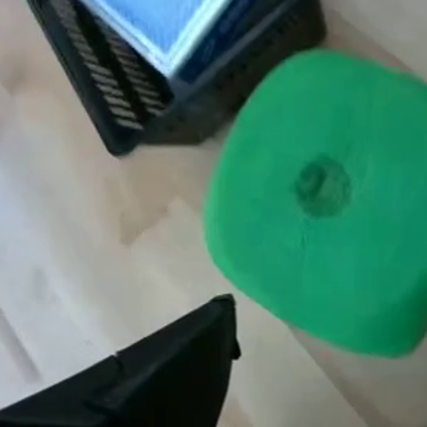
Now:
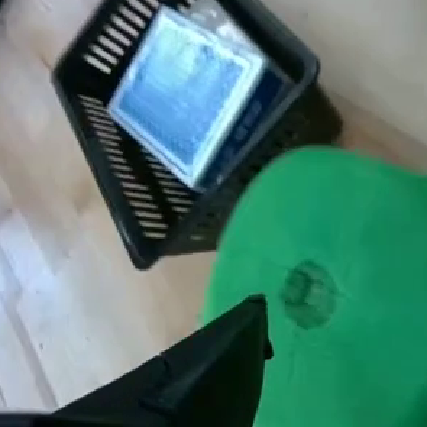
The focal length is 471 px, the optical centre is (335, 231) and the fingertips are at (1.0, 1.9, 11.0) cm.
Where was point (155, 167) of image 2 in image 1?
[117, 50]
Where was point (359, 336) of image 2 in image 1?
[370, 226]
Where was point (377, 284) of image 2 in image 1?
[392, 181]
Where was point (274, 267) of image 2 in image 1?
[288, 160]
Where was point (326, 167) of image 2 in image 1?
[346, 70]
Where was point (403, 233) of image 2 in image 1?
[421, 137]
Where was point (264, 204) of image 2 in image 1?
[279, 99]
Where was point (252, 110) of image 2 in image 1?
[239, 4]
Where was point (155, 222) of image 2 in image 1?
[124, 109]
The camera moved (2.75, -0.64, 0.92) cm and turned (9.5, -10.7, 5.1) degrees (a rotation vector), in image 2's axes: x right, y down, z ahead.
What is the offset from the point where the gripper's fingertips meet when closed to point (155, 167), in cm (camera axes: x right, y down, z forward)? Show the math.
In image 1: (117, 50)
Lens distortion: small
Without the rotation = (117, 50) rotated by (-9.5, 10.7, -5.1) degrees = (213, 158)
Shift in x = 213 - 155 = 58 px
Pixels from centre = 213 - 335 = -122 px
Depth = (focal length * move right - pixels from centre * move ahead) / shift = (471 * 2.75 - (-122) * 0.92) / 58 = (1295.25 - (-112.24)) / 58 = 1407.49 / 58 = 24.3 cm
Right of the camera = (x - centre x) * depth / focal length = (155 - 335) * 24.3 / 471 = -9.3 cm
Down from the camera = (y - centre y) * depth / focal length = (167 - 231) * 24.3 / 471 = -3.3 cm
Offset = (right, down, depth) - fingertips = (-9.3, -3.3, 24.3) - (1.0, 1.9, 11.0) = (-10.3, -5.2, 13.3) cm
Is that point where the fingertips would close? no
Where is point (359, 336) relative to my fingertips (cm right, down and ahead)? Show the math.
In image 1: (370, 226)
Lens distortion: small
Without the rotation = (370, 226) rotated by (-9.5, 10.7, -5.1) degrees = (465, 299)
Shift in x = 465 - 359 = 106 px
Pixels from centre = 465 - 335 = 130 px
Depth = (focal length * move right - pixels from centre * move ahead) / shift = (471 * 2.75 - 130 * 0.92) / 106 = (1295.25 - 119.6) / 106 = 1175.65 / 106 = 11.1 cm
Right of the camera = (x - centre x) * depth / focal length = (359 - 335) * 11.1 / 471 = 0.6 cm
Down from the camera = (y - centre y) * depth / focal length = (336 - 231) * 11.1 / 471 = 2.5 cm
Offset = (right, down, depth) - fingertips = (0.6, 2.5, 11.1) - (1.0, 1.9, 11.0) = (-0.4, 0.6, 0.1) cm
Is that point where the fingertips would close? yes
